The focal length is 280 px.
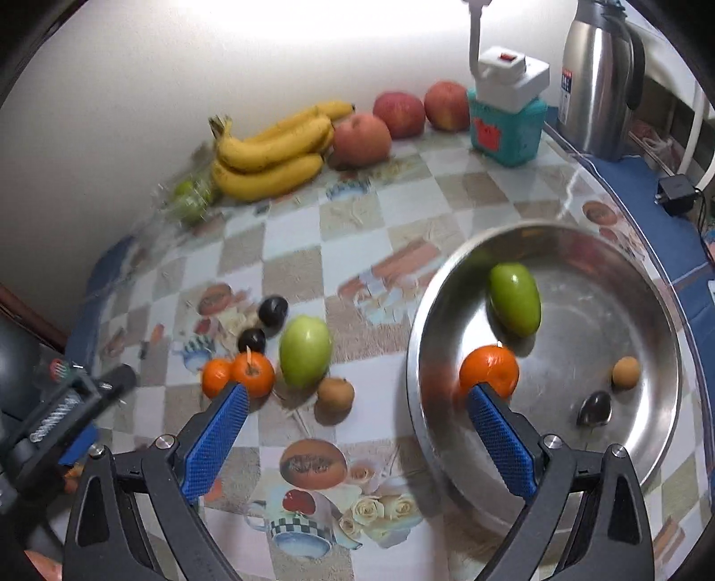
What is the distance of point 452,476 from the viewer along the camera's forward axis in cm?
12.3

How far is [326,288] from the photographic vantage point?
0.782ft

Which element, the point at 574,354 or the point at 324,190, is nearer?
the point at 574,354

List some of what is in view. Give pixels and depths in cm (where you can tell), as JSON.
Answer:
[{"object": "small brown fruit", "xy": [626, 372]}, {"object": "green mango", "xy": [513, 299], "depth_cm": 16.1}, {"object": "bowl", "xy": [662, 340]}, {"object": "orange", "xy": [489, 370], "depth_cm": 14.2}]

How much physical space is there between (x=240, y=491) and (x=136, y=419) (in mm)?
182

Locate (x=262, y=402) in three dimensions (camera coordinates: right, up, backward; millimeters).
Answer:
(-77, -78, -205)

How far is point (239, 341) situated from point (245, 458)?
9.9 centimetres

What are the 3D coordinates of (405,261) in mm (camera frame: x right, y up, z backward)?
(42, 39, -230)

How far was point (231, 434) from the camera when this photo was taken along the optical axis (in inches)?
3.50

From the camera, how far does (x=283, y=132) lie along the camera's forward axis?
0.30m

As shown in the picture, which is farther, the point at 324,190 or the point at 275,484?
the point at 324,190

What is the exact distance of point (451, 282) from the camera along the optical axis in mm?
181

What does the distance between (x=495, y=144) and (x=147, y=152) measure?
0.57 meters

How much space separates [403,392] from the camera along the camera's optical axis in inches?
7.21

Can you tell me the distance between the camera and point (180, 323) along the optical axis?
272 millimetres

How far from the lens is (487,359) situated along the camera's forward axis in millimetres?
146

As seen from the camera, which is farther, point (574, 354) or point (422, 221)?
point (422, 221)
